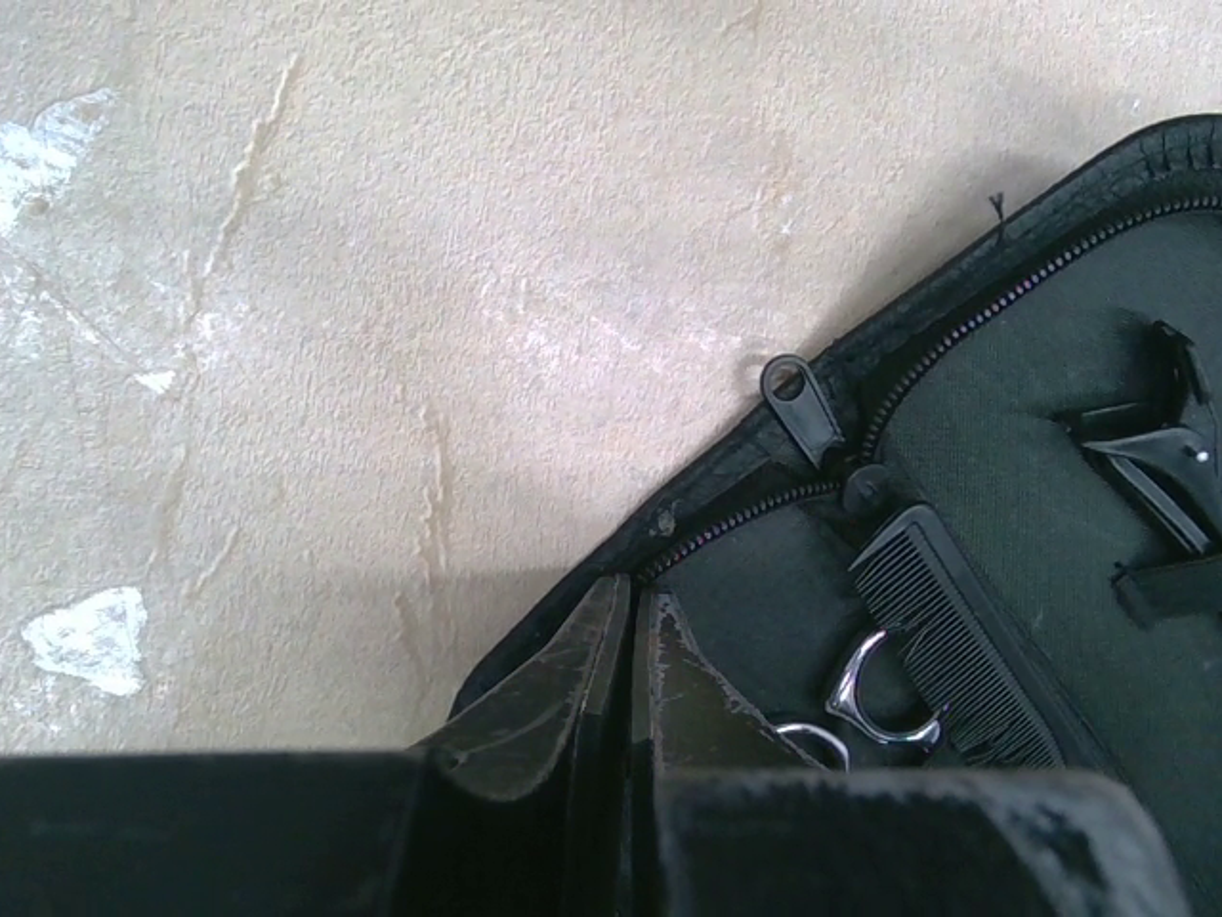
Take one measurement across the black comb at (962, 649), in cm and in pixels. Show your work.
Physical size: about 2.1 cm
Edges: (912, 680), (1002, 626)
Size in the image = sqrt((1002 - 912)^2 + (680 - 626)^2) = 105 px
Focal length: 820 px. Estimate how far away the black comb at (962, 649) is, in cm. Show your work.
Distance = focal length * physical size / size in the image = 820 * 2.1 / 105 = 16.4 cm
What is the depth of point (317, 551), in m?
0.14
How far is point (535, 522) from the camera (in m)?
0.15
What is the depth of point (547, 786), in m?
0.06
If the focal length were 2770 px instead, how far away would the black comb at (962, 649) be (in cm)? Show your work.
Distance = focal length * physical size / size in the image = 2770 * 2.1 / 105 = 55.4 cm
